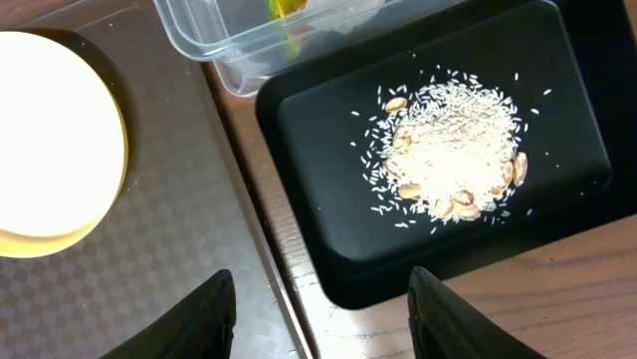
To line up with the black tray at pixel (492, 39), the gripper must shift right.
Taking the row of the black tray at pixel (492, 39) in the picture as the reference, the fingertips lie below it.
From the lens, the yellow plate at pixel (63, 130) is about 11.1 inches away.
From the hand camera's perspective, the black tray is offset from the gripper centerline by 2.6 inches up.
